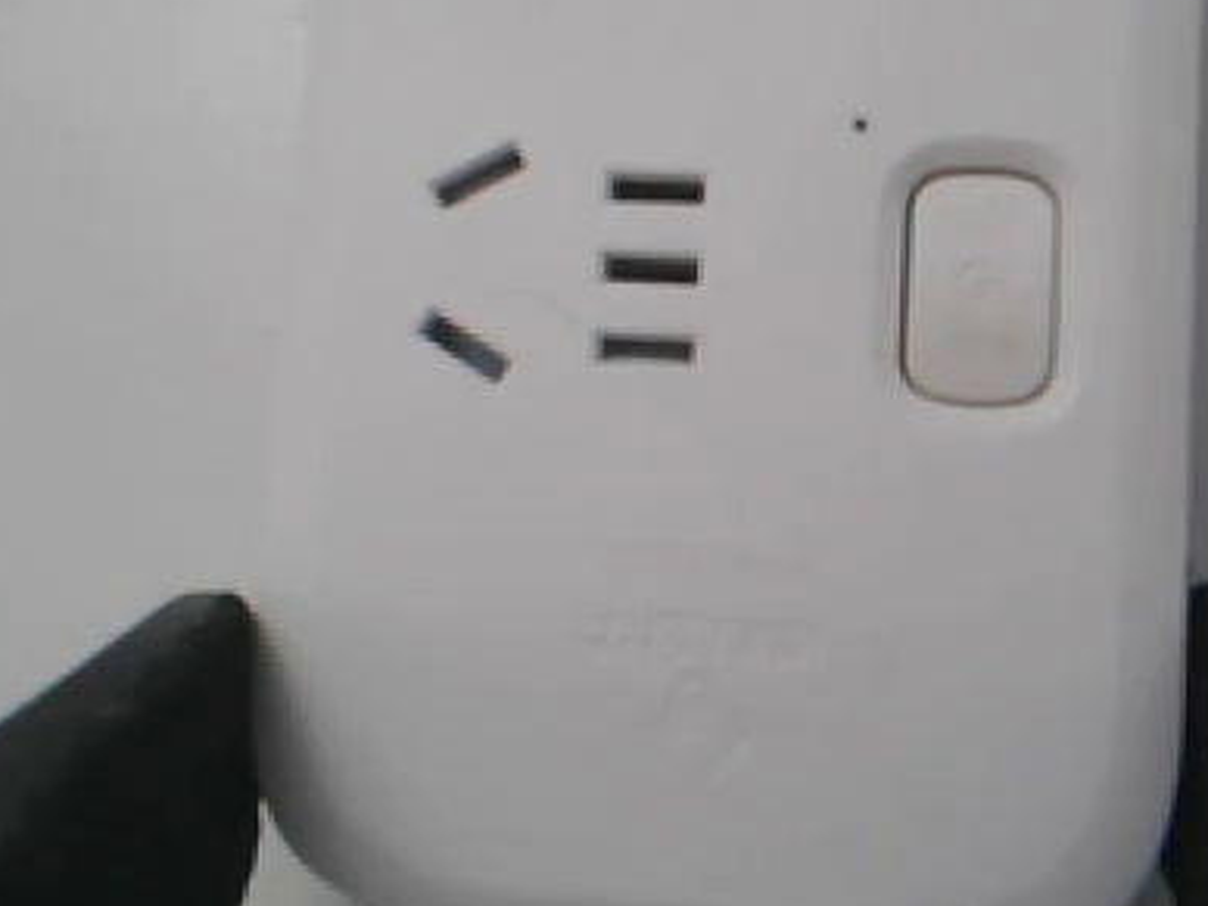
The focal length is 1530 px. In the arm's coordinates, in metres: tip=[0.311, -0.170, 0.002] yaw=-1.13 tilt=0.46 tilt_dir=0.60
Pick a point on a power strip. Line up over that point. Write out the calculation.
Power strip: pixel (723, 586)
Spot straight below the gripper: (721, 763)
Gap right in the picture ≈ 0.001 m
Gap up in the picture ≈ 0.015 m
Picture right, in the arm's axes = (cos(yaw), sin(yaw)) = (cos(-1.13), sin(-1.13)) = (0.427, -0.904)
Picture up, in the arm's axes = (-sin(yaw), cos(yaw)) = (0.904, 0.427)
Move = gap right · picture right + gap up · picture up = 0.001 · (0.427, -0.904) + 0.015 · (0.904, 0.427) = (0.014, 0.006) m
New position = tip + move = (0.311, -0.170) + (0.014, 0.006) = (0.325, -0.164) m
Distance to move = √(0.014² + 0.006²) = 0.015 m
Lined up before moving (within 0.02 m)? 0.015 < 0.02, so yes
